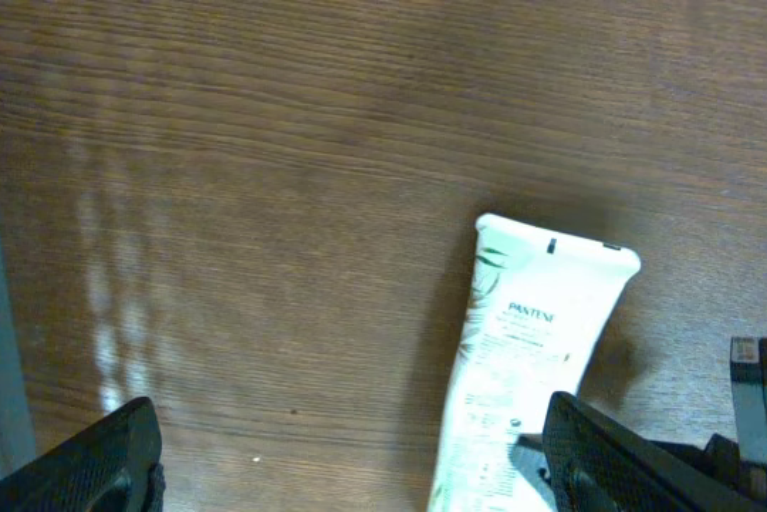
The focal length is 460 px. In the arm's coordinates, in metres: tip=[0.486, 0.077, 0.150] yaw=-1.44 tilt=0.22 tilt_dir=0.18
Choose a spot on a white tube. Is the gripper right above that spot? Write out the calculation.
White tube: at (550, 276)
Spot straight below the gripper: (355, 252)
Offset right in the picture ≈ 0.092 m
Offset up in the picture ≈ -0.004 m
Picture right, in the arm's axes = (cos(yaw), sin(yaw)) = (cos(-1.44), sin(-1.44)) = (0.130, -0.991)
Picture up, in the arm's axes = (-sin(yaw), cos(yaw)) = (0.991, 0.130)
Move = offset right × picture right + offset up × picture up = 0.092 × (0.130, -0.991) + (-0.004) × (0.991, 0.130) = (0.008, -0.092) m
New position = tip + move = (0.486, 0.077) + (0.008, -0.092) = (0.494, -0.015) m
Distance to move = √(0.008² + (-0.092)²) = 0.092 m
Lined up (within 0.02 m)? 0.092 ≥ 0.02, so no
